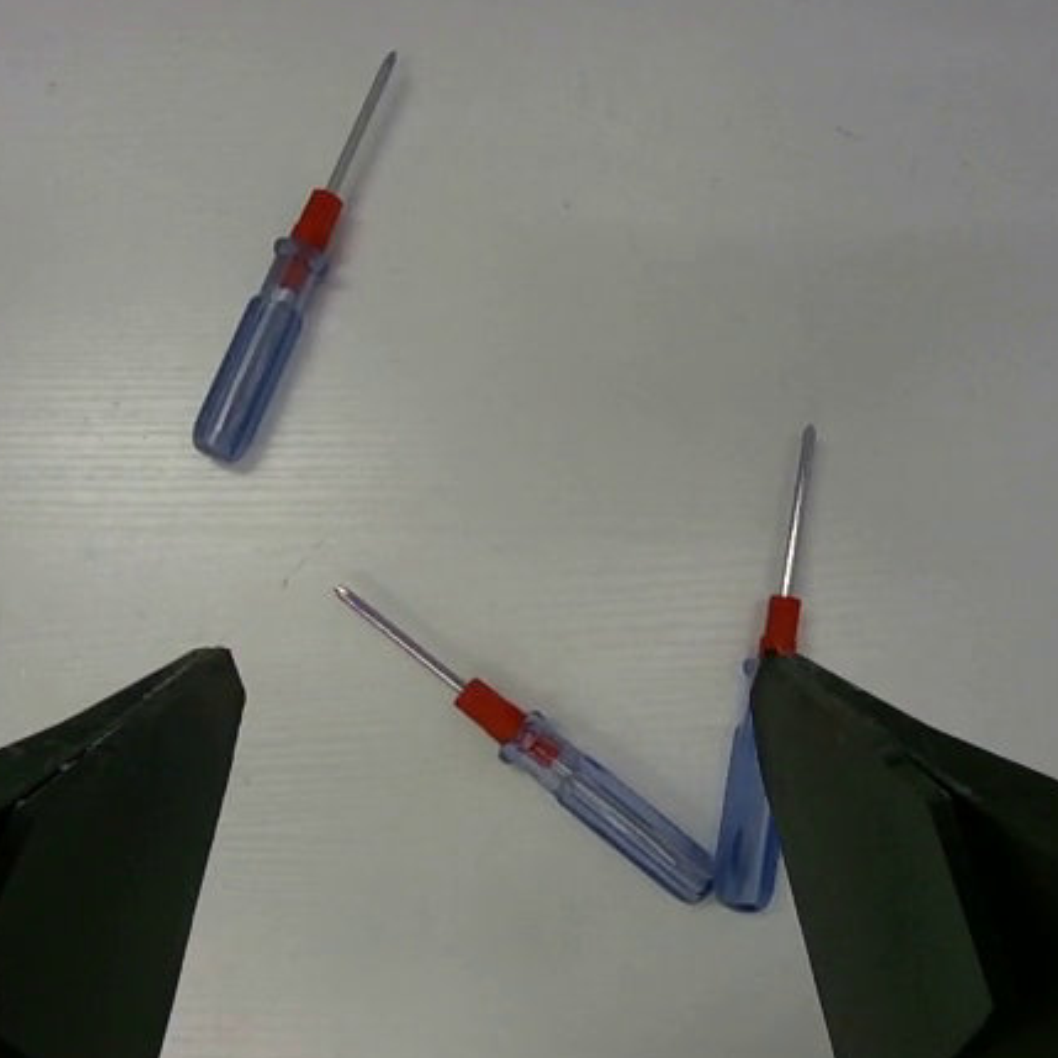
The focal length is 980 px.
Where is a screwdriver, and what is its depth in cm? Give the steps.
Position in the image: (593, 797)
Edge pixels: (335, 589), (709, 887)
Size in the image = sqrt((709 - 335)**2 + (887 - 589)**2) = 478 px
Real size ~ 15.8 cm
Depth = focal length * real size / size in the image = 980 * 15.8 / 478 = 32.4 cm
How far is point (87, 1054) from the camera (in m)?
0.10
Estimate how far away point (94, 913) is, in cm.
9.9
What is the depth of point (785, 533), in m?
0.34
